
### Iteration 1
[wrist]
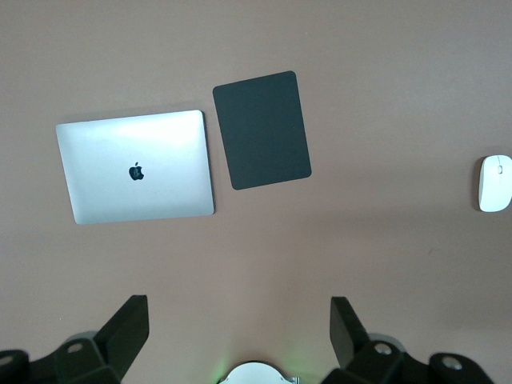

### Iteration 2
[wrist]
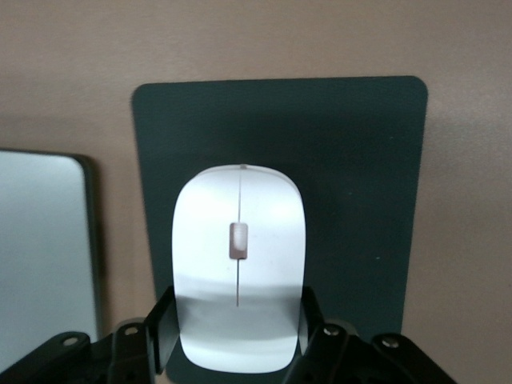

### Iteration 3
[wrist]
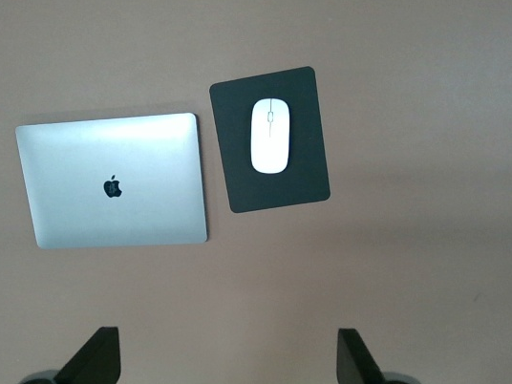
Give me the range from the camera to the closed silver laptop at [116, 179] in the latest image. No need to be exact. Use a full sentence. The closed silver laptop at [116, 179] in the latest image appears at a camera distance of 0.60 meters.
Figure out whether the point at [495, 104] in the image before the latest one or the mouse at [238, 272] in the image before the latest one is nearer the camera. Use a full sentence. Between the point at [495, 104] in the image before the latest one and the mouse at [238, 272] in the image before the latest one, the nearer to the camera turns out to be the mouse at [238, 272] in the image before the latest one.
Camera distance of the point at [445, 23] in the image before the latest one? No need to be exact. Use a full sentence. The point at [445, 23] in the image before the latest one has a depth from the camera of 0.16 meters.
